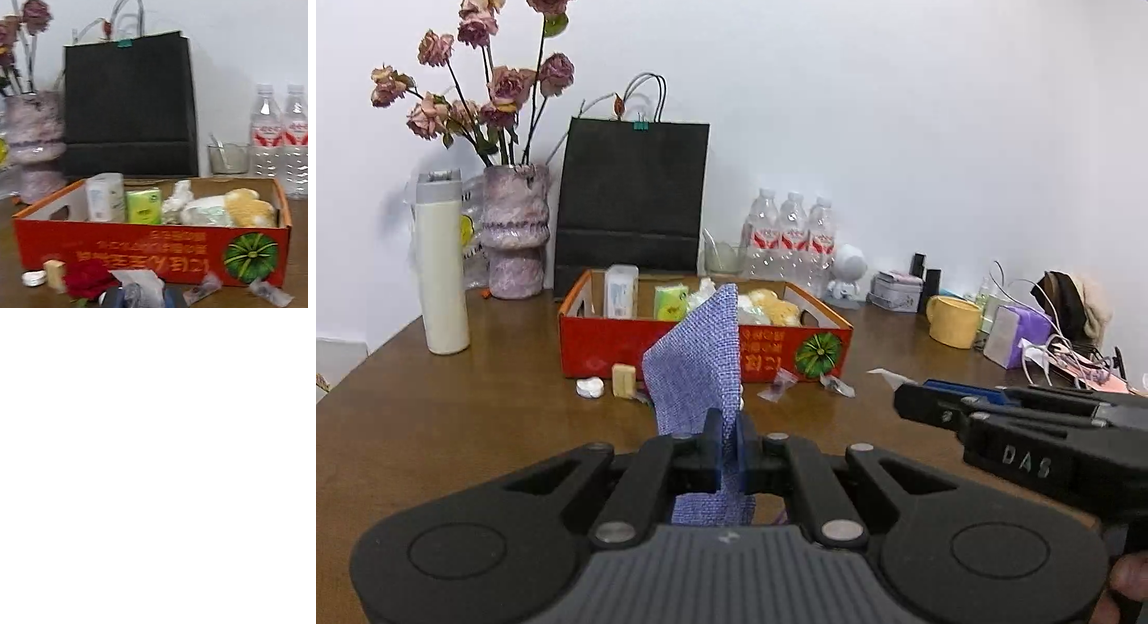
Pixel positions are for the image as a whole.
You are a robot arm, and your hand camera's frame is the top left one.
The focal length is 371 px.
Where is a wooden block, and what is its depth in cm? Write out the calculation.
Location: (55, 273)
Endpoints: (53, 259), (54, 290)
Span in the image = √((54 - 53)² + (290 - 259)²) = 31 px
Real span ≈ 3.5 cm
Distance = focal length · real span / span in the image = 371 · 3.5 / 31 = 41.9 cm
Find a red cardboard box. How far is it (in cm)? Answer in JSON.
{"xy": [156, 248], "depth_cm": 39.3}
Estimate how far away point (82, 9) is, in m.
0.720
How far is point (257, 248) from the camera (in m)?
0.363
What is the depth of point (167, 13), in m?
0.681
